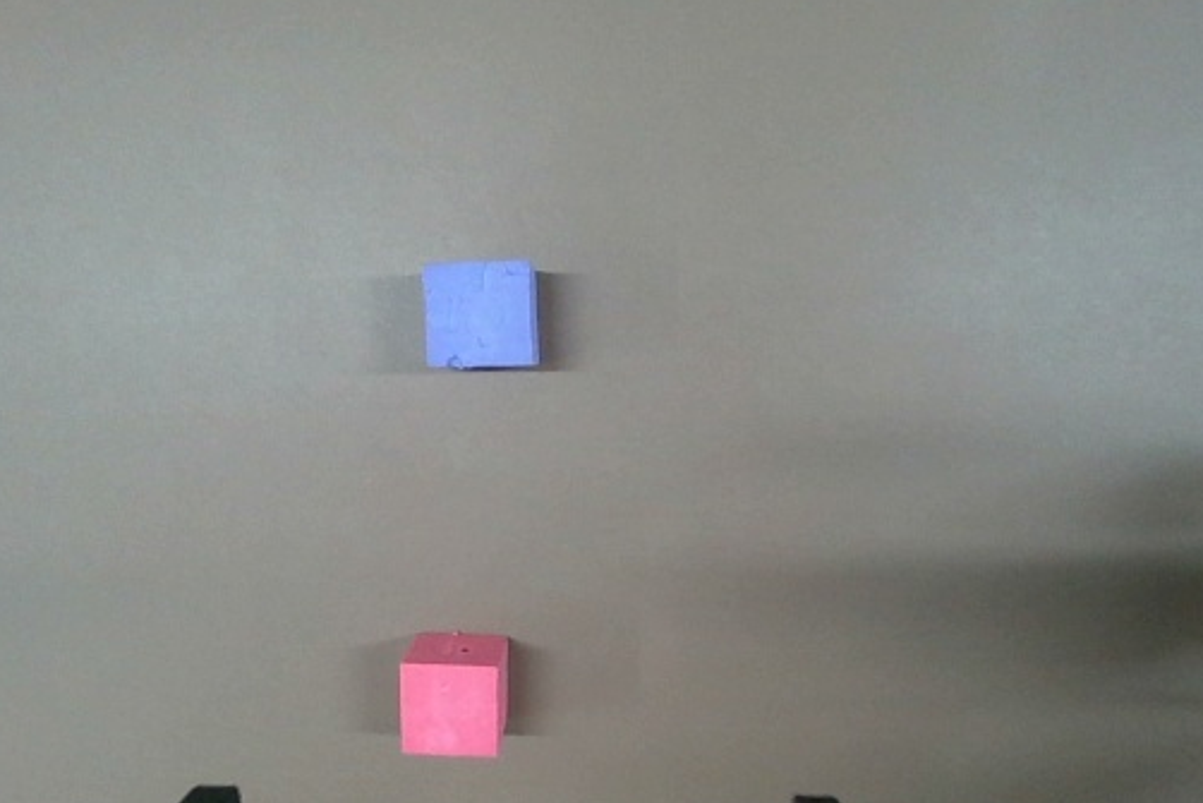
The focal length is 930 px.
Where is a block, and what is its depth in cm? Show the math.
Pixel: (454, 677)
Endpoints: (454, 634), (454, 753)
Span in the image = 753 - 634 = 119 px
Actual span ~ 7.7 cm
Depth = focal length * actual span / span in the image = 930 * 7.7 / 119 = 60.2 cm
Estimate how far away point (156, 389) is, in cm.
59.8
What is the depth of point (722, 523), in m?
0.604
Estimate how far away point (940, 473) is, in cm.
59.6
